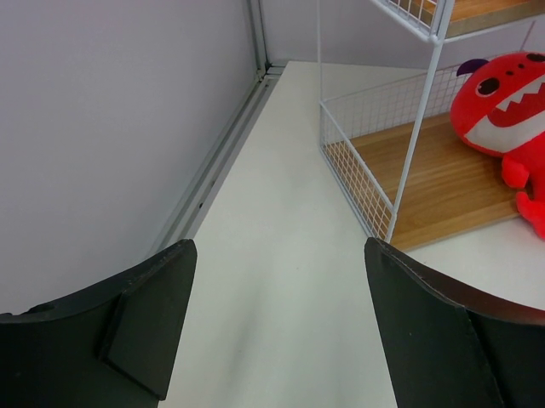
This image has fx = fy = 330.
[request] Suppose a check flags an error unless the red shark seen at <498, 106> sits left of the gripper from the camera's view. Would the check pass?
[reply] no
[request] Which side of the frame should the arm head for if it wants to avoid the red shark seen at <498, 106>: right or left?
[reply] left
